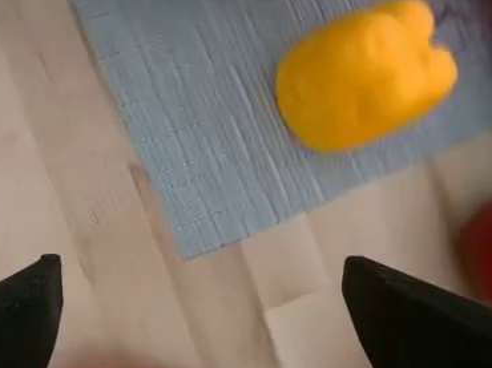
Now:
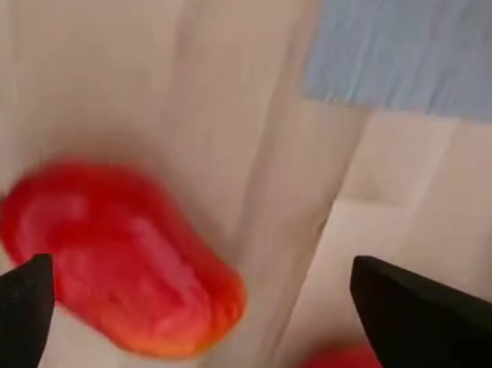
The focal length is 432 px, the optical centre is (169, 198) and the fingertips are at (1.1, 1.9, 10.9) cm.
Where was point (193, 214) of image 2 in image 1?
out of view
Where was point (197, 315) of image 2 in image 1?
out of view
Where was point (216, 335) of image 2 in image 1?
out of view
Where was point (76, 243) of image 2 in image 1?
out of view
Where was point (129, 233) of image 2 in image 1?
out of view
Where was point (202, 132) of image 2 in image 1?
[136, 319]
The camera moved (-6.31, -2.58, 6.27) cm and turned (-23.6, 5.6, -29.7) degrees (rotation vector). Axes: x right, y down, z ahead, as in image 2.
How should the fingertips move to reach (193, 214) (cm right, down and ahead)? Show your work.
In image 1: out of view, so can't triangulate
Estimated depth ≈ 20.7 cm
Right of the camera = (x - centre x) × depth / focal length = (193 - 169) × 20.7 / 432 = 1.1 cm
Down from the camera = (y - centre y) × depth / focal length = (214 - 198) × 20.7 / 432 = 0.8 cm
Offset = (right, down, depth) - fingertips = (1.1, 0.8, 20.7) - (1.1, 1.9, 10.9) = (0.0, -1.1, 9.8) cm
Is that point where the fingertips would close? no
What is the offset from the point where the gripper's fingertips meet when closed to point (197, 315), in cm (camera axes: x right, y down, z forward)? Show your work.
In image 1: out of view, so can't triangulate
Estimated depth ≈ 17.6 cm
Right of the camera = (x - centre x) × depth / focal length = (197 - 169) × 17.6 / 432 = 1.1 cm
Down from the camera = (y - centre y) × depth / focal length = (315 - 198) × 17.6 / 432 = 4.8 cm
Offset = (right, down, depth) - fingertips = (1.1, 4.8, 17.6) - (1.1, 1.9, 10.9) = (0.0, 2.9, 6.7) cm
Is that point where the fingertips would close? no
